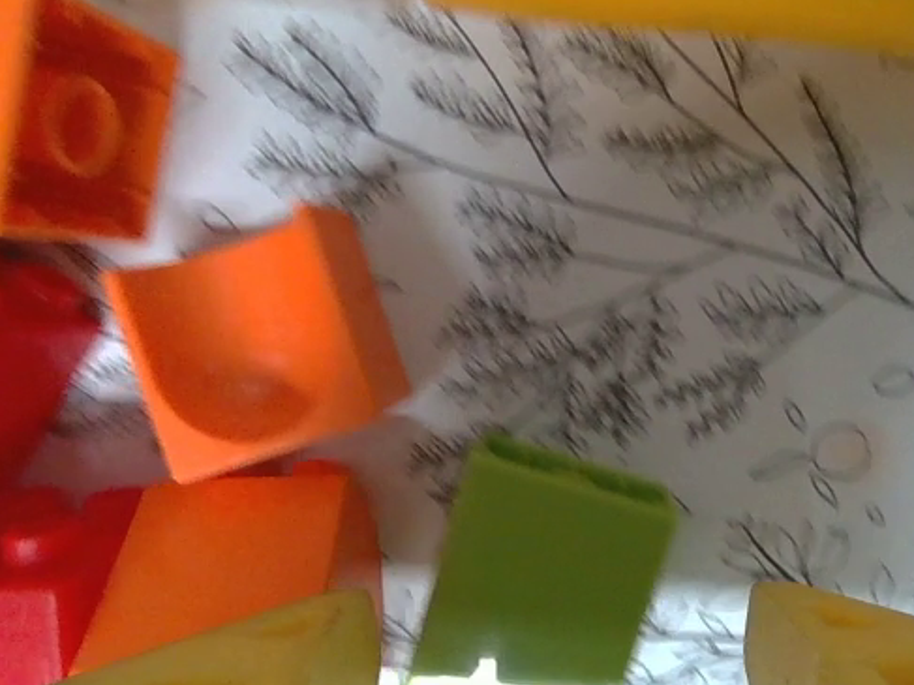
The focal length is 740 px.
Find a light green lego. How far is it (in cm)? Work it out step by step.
Location: (539, 614)
Opposite edges: (438, 567), (639, 629)
Size in pixels = sqrt((639 - 438)^2 + (629 - 567)^2) = 210 px
Real size ≈ 3.0 cm
Depth = focal length * real size / size in pixels = 740 * 3.0 / 210 = 10.6 cm
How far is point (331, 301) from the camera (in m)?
0.102
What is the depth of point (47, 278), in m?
0.112
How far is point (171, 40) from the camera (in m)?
0.116
